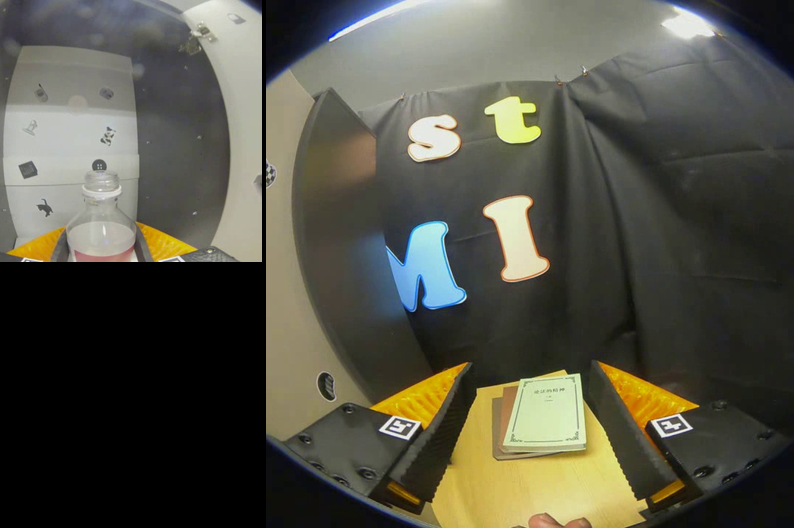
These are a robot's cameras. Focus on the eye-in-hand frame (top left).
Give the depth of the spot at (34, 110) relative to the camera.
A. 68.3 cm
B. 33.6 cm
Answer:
B
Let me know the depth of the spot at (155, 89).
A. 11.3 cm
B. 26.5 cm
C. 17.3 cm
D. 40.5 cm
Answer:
D
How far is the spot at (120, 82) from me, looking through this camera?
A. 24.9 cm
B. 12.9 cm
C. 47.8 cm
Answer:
C
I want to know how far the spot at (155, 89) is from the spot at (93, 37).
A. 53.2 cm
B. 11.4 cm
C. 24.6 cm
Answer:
C
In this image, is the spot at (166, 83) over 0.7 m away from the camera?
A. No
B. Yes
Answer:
A
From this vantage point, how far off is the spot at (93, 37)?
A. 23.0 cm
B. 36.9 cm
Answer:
B
